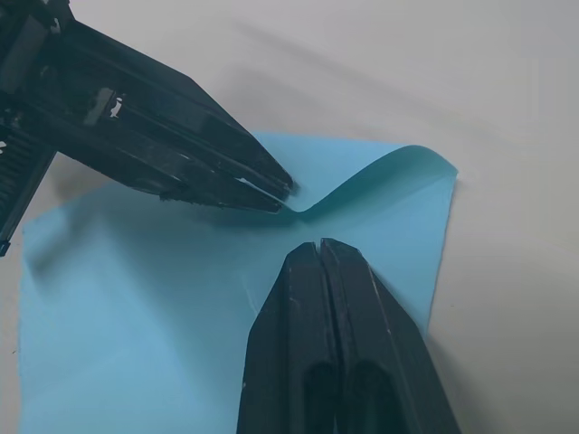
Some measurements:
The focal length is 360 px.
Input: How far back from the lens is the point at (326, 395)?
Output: 58 millimetres.
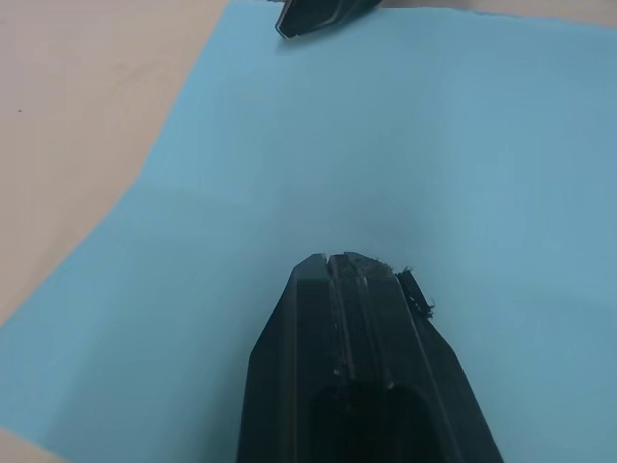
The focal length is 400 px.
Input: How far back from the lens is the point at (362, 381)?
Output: 57 millimetres.
